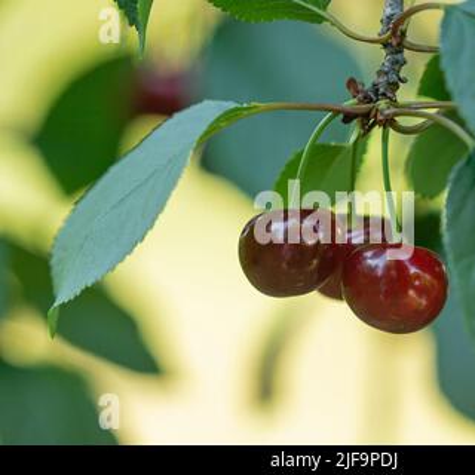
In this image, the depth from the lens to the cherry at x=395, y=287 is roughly 406 millimetres.
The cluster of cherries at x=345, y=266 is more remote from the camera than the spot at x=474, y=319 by 70 millimetres.
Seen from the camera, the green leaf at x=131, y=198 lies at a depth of 391 millimetres.
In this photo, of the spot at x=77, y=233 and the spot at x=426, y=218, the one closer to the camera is the spot at x=77, y=233.
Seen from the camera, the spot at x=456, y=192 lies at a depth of 367 millimetres.
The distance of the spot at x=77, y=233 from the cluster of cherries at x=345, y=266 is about 60 millimetres.
